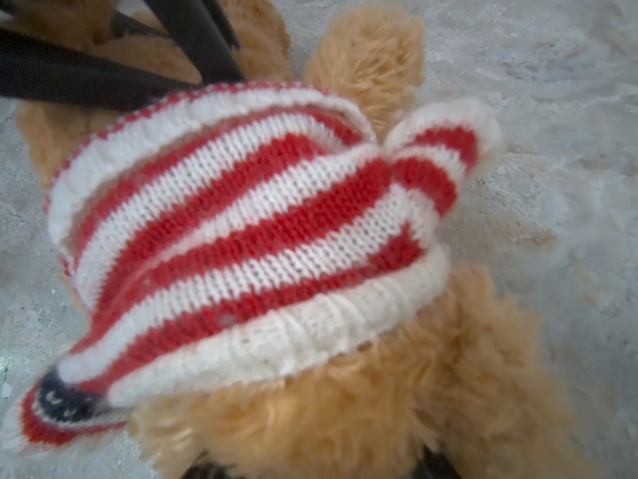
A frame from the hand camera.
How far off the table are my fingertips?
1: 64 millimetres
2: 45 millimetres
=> 2: 45 millimetres
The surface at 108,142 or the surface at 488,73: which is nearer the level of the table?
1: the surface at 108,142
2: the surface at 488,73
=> 2: the surface at 488,73
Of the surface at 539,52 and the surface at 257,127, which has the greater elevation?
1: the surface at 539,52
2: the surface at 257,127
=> 2: the surface at 257,127
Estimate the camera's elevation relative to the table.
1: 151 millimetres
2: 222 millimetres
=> 1: 151 millimetres
